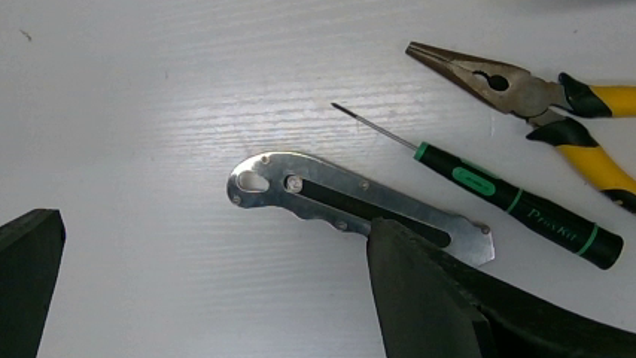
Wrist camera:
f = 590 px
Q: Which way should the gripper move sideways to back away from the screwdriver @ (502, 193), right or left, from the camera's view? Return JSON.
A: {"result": "left"}
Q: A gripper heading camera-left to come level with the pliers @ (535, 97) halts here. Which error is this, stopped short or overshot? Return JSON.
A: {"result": "overshot"}
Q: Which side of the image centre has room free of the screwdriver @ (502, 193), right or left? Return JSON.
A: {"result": "left"}
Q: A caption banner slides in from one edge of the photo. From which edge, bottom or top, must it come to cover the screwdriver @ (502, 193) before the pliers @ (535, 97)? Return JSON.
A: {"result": "bottom"}
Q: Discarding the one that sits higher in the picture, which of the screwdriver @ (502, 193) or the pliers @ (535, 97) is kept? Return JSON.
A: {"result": "the screwdriver"}
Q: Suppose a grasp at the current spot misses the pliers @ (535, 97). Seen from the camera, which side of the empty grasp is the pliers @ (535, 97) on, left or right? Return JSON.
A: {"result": "right"}
